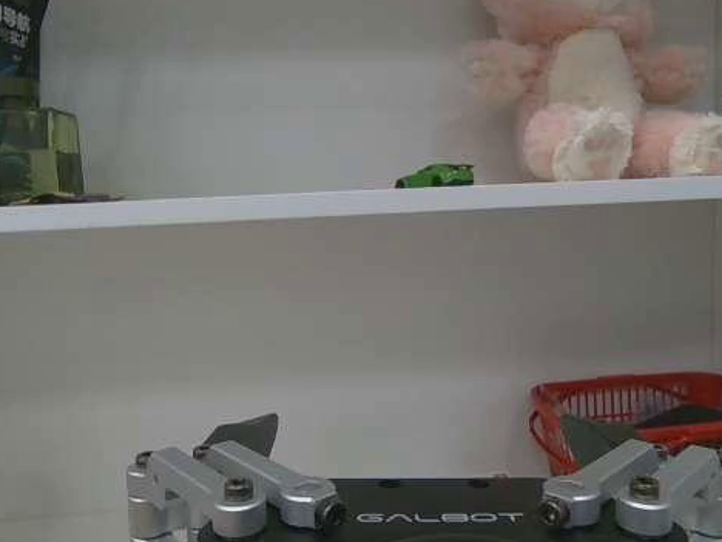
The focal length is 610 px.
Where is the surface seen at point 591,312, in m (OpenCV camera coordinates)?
(0.284, 0.051, 0.733)

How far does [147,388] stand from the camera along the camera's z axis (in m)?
0.707

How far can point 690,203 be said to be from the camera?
0.729 m

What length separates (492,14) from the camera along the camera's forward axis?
645 millimetres

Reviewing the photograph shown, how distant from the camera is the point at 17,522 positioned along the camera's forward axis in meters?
0.706

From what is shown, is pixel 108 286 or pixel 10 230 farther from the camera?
pixel 108 286

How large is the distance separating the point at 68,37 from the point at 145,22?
8.3 centimetres

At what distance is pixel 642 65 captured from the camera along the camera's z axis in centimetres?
61.5

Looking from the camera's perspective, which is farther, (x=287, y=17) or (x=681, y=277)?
(x=681, y=277)

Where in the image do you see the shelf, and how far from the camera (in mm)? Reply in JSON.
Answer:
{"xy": [281, 203], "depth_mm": 459}

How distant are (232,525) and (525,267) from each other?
2.090ft

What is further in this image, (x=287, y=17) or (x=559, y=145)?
(x=287, y=17)

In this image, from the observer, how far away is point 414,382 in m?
0.726

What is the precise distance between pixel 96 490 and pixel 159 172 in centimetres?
37.6

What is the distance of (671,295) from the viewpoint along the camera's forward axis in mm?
738

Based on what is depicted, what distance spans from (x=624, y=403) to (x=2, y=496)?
29.33 inches

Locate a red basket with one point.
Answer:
[650, 419]

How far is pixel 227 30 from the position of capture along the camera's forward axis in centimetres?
67.9

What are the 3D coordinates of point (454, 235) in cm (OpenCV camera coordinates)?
(11.0, -4.1, 71.4)

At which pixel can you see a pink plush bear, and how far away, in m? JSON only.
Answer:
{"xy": [591, 62], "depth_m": 0.588}
